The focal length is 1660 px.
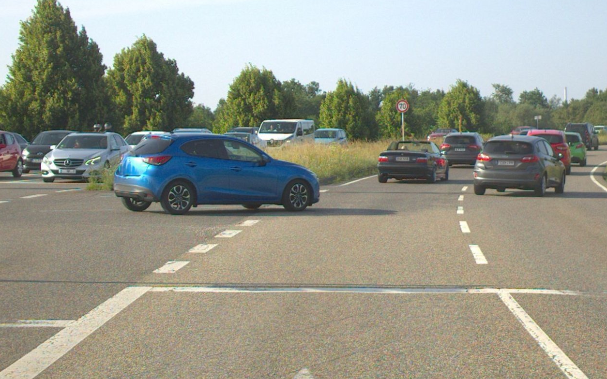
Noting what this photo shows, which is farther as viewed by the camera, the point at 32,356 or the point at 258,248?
the point at 258,248

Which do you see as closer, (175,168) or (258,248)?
(258,248)

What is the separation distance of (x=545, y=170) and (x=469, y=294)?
23349 mm

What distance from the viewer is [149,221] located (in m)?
27.1

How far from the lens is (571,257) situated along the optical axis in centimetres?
2055

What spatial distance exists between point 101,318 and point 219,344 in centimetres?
199

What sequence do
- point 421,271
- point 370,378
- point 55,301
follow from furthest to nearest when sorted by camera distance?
1. point 421,271
2. point 55,301
3. point 370,378

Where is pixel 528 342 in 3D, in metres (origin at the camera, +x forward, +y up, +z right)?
(11.93, -1.10, 1.62)

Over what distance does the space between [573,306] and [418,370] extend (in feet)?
14.2

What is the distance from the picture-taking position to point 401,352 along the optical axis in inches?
459

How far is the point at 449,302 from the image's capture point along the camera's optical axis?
49.1 ft

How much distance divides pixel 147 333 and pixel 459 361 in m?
2.67

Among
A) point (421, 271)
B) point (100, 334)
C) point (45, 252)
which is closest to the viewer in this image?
point (100, 334)

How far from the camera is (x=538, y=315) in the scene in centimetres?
1386

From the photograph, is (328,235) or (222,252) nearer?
(222,252)

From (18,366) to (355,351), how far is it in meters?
2.34

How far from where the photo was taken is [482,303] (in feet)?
48.6

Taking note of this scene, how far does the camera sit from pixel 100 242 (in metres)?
22.2

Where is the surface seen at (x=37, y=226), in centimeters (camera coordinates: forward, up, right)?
(2580, -57, -411)

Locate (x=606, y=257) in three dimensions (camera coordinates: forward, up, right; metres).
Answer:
(20.46, -0.84, 3.75)

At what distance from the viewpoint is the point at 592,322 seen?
44.4 feet

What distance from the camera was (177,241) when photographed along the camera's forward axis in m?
22.5

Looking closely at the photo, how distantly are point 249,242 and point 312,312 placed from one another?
8.37 metres
